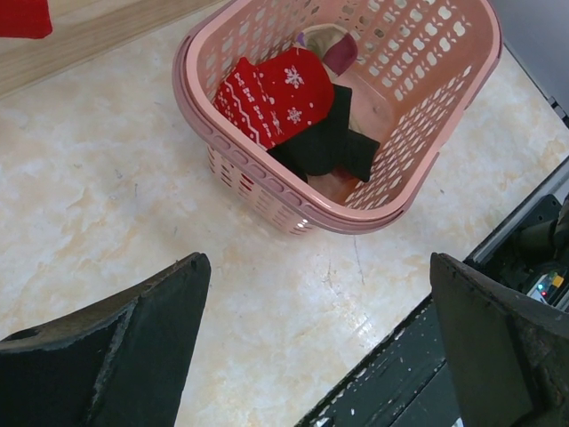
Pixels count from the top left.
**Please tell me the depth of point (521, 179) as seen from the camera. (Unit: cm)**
53.2 cm or so.

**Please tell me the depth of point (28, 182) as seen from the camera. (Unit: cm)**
38.7 cm or so.

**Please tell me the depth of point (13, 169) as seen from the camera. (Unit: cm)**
38.7 cm or so.

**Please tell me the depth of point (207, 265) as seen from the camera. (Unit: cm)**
15.1 cm or so.

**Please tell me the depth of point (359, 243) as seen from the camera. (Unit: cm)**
44.9 cm or so.

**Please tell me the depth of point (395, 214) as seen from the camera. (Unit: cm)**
27.3 cm or so.

